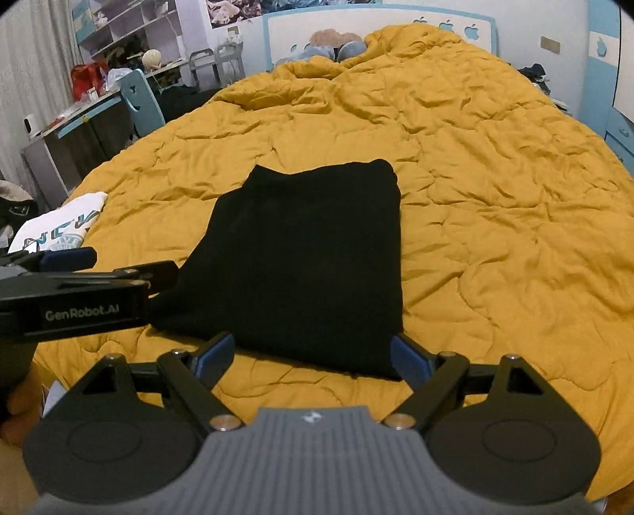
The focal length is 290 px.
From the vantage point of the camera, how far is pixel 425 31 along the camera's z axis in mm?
981

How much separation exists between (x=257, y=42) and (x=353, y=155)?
1865mm

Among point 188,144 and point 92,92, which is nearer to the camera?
point 188,144

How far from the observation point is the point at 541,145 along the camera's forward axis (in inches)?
17.61

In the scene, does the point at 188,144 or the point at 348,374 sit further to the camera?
the point at 188,144

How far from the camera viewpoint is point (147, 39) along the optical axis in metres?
1.670

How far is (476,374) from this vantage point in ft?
0.272

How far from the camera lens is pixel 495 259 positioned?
0.315 meters

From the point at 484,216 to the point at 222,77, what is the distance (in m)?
2.072

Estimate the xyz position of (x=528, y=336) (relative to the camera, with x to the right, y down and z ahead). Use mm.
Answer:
(214, 70, 232)

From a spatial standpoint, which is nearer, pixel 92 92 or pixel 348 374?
pixel 348 374

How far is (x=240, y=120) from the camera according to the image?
2.708ft

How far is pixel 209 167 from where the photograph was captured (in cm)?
60.5

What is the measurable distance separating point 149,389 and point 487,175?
1.866 feet

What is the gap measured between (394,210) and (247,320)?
0.713 feet

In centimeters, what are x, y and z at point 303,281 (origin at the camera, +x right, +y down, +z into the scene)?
(-1.1, 1.5, 31.5)

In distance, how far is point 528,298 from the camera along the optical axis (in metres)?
0.266
